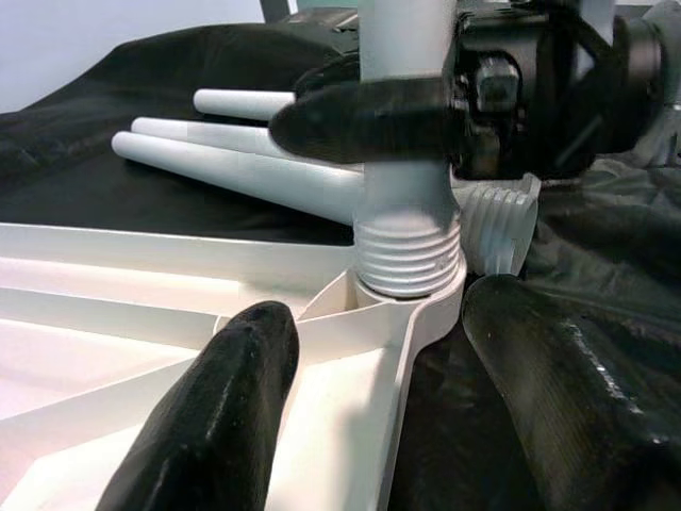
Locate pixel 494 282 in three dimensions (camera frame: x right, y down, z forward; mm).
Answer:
(33, 6, 96)

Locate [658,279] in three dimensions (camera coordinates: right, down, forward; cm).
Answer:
(16.1, 1.3, 22.0)

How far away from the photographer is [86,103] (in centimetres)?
51.2

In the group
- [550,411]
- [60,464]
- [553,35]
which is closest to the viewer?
[550,411]

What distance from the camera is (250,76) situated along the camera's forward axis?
486 millimetres

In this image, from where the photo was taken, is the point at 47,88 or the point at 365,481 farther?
the point at 47,88

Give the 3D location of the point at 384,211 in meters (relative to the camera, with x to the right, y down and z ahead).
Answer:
(0.016, -0.018, 0.178)

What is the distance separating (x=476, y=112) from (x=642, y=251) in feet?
0.528

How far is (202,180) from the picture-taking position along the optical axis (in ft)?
1.126

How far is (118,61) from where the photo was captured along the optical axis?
55.1 cm

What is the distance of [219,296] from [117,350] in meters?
0.060

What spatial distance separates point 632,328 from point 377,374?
0.125 meters

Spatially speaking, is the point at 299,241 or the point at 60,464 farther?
the point at 299,241

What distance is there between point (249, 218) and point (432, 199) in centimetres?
17.0

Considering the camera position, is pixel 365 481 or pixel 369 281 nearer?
pixel 365 481

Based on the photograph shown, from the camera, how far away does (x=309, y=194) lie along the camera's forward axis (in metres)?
0.261

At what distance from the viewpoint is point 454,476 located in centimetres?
16.5

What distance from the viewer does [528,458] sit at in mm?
77

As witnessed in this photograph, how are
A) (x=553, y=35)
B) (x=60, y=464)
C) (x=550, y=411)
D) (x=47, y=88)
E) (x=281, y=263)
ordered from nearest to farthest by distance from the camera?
(x=550, y=411) → (x=553, y=35) → (x=60, y=464) → (x=281, y=263) → (x=47, y=88)

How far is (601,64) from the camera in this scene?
0.132 m

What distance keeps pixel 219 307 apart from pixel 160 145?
0.194 m

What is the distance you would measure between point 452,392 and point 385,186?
96 mm

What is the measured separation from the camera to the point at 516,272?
0.219m
